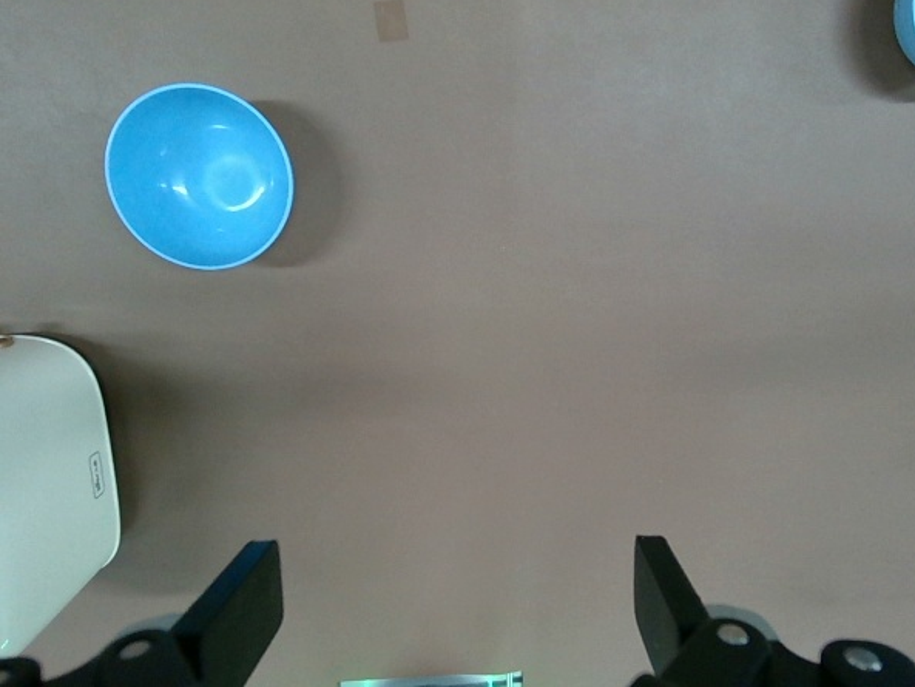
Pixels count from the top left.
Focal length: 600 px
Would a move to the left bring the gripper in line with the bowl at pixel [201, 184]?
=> Yes
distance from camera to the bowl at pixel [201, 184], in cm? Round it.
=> 49 cm
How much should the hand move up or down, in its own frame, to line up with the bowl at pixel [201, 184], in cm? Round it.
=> Up by 15 cm
